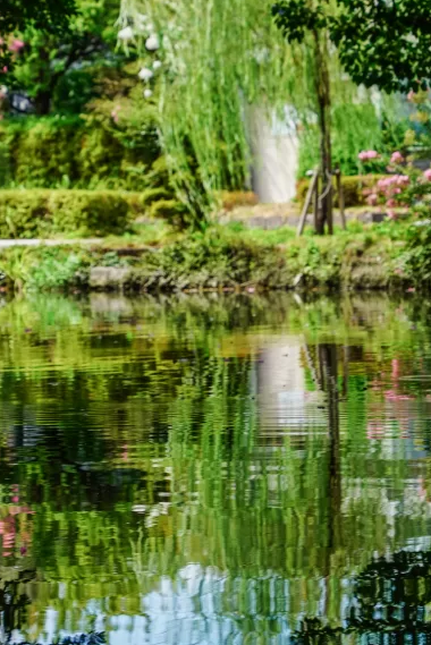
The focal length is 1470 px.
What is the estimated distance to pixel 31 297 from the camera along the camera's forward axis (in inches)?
1030

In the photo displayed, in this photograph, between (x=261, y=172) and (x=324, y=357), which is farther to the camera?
(x=261, y=172)

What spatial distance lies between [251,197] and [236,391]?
26.2 meters

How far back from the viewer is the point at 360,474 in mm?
7254

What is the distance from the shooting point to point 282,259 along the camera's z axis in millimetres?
24653

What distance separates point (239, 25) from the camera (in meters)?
25.4

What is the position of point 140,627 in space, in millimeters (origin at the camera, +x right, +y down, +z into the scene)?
(-239, 966, 4714)

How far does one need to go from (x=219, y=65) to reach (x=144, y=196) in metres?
5.47

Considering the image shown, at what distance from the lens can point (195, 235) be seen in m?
26.7

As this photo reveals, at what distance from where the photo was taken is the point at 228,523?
625cm

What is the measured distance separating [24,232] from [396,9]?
19807mm

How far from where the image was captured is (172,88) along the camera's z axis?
87.2ft

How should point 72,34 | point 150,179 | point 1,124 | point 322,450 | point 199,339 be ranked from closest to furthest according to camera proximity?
point 322,450, point 199,339, point 72,34, point 150,179, point 1,124

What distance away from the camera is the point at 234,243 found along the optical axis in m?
25.6

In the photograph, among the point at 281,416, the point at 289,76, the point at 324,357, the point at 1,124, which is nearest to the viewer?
the point at 281,416

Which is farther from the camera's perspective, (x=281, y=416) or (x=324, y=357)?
(x=324, y=357)

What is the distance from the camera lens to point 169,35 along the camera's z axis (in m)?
26.6

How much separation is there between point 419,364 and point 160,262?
14.2 meters

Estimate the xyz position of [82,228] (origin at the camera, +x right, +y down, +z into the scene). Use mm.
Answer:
(-2902, -2050, 31943)

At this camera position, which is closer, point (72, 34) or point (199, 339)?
point (199, 339)

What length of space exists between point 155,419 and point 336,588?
4612 millimetres

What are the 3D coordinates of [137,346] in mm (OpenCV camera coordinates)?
(-813, 248, 15418)

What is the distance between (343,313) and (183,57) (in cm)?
877
